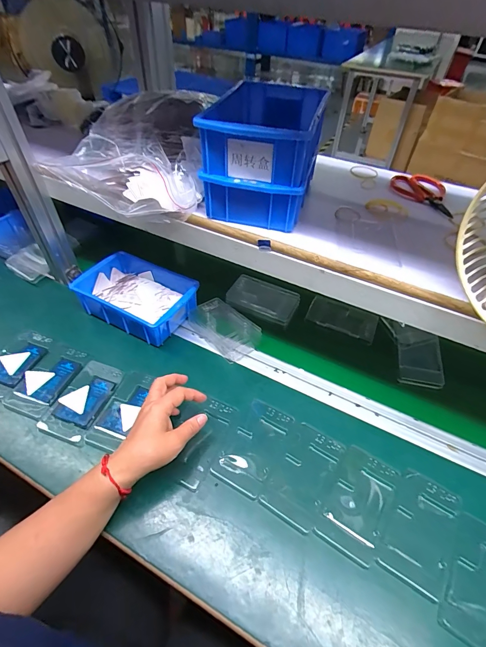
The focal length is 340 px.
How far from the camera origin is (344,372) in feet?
1.939

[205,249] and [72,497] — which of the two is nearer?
[72,497]

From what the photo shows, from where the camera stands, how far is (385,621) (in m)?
0.364

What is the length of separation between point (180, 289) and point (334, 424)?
37.5 centimetres

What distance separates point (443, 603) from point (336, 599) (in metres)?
0.115

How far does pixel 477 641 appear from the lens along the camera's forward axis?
0.348m

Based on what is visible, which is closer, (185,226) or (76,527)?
(76,527)

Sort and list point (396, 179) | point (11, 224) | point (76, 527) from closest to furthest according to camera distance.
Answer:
1. point (76, 527)
2. point (396, 179)
3. point (11, 224)

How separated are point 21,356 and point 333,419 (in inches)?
20.37

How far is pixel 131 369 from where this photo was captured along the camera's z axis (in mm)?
559

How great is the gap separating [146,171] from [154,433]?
0.346 metres

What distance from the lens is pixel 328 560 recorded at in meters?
0.396

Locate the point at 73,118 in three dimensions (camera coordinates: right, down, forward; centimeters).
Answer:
(-33.0, -40.1, 66.1)

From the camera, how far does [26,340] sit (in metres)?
0.588

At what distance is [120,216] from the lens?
1.764ft

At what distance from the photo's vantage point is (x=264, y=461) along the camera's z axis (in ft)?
1.531

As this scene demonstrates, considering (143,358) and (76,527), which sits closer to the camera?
(76,527)

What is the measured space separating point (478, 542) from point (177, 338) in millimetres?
511

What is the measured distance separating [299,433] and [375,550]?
0.160 m

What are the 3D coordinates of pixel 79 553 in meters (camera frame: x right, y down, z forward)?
(-0.183, 0.259, 0.380)

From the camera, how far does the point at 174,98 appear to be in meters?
0.475

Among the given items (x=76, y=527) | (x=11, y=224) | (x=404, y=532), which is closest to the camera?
(x=76, y=527)

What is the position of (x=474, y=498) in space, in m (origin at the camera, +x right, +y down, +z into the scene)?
(0.301, 0.228, 0.441)
